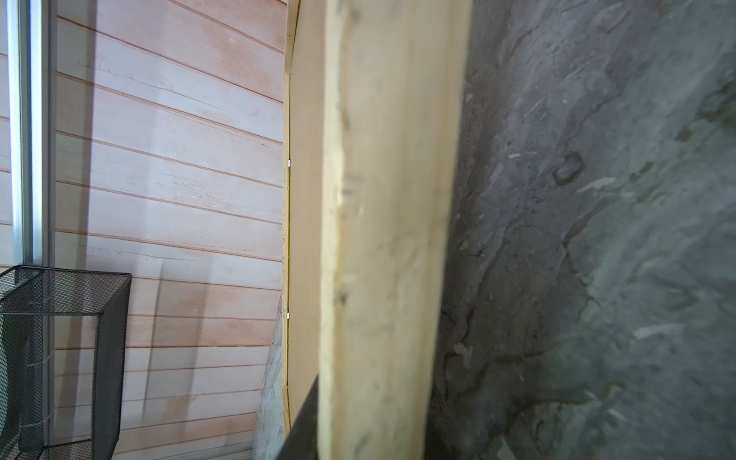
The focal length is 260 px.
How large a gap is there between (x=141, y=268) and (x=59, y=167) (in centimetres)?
18.1

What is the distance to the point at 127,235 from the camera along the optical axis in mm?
447

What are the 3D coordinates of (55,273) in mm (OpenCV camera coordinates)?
(-456, 50, 383)

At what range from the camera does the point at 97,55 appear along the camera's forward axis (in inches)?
14.59

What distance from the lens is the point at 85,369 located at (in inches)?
18.84

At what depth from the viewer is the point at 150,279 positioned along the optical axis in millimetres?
480

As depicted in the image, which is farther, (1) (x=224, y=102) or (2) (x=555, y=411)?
(1) (x=224, y=102)

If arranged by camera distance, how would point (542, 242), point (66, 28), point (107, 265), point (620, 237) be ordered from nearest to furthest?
point (620, 237) → point (542, 242) → point (66, 28) → point (107, 265)

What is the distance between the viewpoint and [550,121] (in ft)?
0.416

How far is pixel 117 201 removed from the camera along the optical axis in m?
0.429

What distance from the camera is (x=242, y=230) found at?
0.513m

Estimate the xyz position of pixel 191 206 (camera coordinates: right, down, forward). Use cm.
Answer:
(-30.8, -5.3, 46.9)

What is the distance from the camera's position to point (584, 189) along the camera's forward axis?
111 millimetres

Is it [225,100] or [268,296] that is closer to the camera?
[225,100]

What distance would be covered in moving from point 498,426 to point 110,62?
0.599 meters

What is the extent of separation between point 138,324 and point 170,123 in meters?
0.356

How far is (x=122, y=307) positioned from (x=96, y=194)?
177 millimetres
